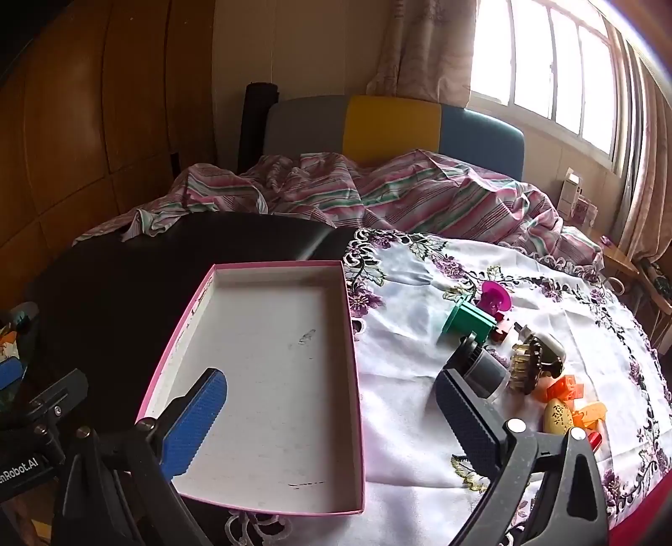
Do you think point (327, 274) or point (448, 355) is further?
point (327, 274)

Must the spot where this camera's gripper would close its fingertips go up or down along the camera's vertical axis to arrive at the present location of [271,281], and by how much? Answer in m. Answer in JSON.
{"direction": "up", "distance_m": 0.053}

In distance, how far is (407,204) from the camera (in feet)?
2.177

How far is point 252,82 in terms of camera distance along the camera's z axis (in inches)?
39.96

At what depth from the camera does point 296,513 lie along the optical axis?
4.69 inches

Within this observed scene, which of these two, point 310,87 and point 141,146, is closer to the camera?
point 141,146

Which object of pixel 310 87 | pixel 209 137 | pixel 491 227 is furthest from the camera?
pixel 209 137

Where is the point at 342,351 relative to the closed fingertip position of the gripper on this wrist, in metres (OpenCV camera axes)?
(0.011, 0.024, 0.132)

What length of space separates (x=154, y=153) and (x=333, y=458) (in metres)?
1.354

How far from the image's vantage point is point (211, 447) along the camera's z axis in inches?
6.81

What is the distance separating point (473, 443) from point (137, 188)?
1324 millimetres

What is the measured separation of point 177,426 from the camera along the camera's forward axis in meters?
0.064

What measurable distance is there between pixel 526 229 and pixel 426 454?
57.6 centimetres

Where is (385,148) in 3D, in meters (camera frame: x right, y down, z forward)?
(0.208, -0.549, 0.849)

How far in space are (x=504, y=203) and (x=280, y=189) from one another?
647mm

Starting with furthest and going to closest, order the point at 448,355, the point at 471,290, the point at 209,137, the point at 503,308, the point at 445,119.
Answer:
the point at 209,137 > the point at 445,119 > the point at 471,290 > the point at 503,308 > the point at 448,355

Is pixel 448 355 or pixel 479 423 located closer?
pixel 479 423

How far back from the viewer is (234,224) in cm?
54.4

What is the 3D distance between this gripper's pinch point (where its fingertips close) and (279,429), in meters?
0.111

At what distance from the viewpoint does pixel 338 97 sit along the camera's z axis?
0.849m

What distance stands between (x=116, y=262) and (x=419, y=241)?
0.657 meters

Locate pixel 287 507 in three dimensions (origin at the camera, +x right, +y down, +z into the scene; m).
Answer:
(-0.031, 0.157, 0.139)

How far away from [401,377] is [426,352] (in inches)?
1.93

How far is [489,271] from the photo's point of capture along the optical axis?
16.06 inches

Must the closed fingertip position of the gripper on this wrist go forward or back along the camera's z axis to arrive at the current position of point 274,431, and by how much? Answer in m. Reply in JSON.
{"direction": "forward", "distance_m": 0.063}

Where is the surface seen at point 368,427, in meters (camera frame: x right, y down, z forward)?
(0.032, 0.115, 0.199)

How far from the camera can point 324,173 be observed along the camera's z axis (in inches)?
29.45
